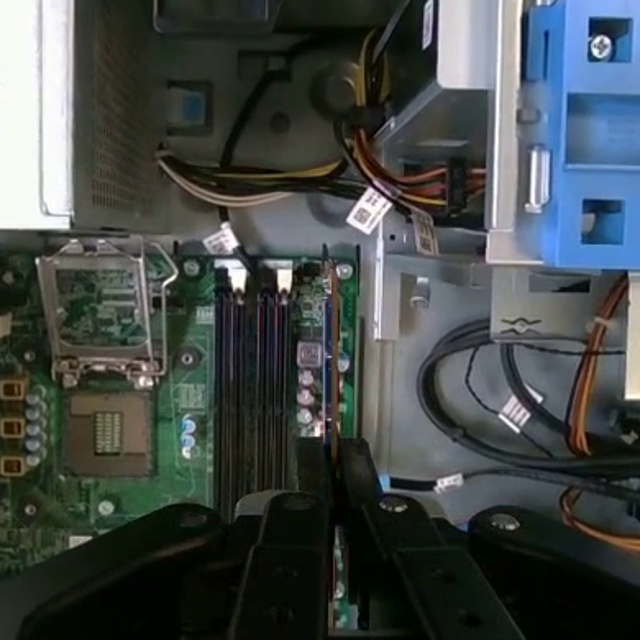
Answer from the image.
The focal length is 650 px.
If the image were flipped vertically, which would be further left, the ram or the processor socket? The processor socket.
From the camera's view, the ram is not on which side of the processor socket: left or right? Left.
